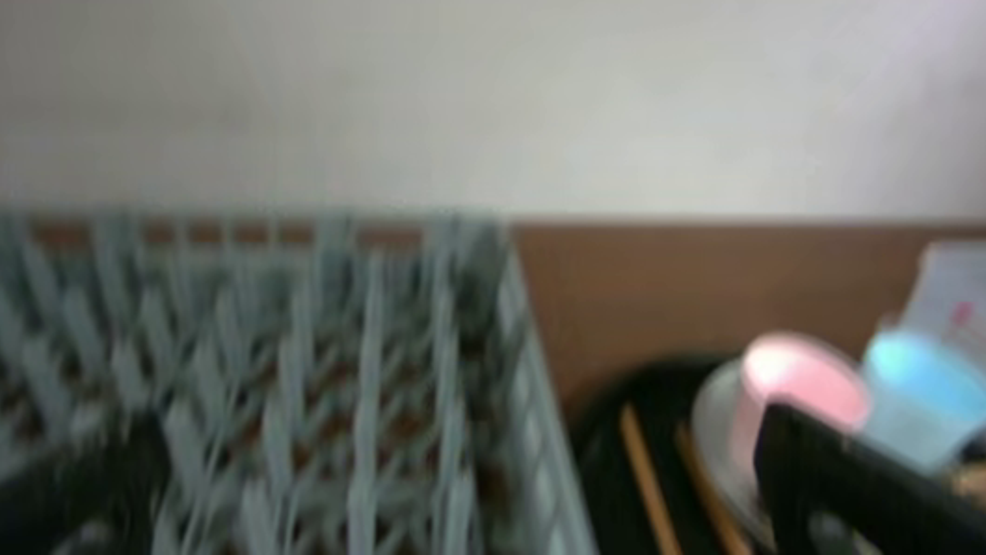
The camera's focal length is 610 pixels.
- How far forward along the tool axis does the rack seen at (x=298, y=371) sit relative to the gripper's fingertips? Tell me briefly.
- Estimated 10.8 inches.
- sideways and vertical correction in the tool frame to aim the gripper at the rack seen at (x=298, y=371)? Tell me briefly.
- You'd move 4.8 inches left and 8.6 inches down.
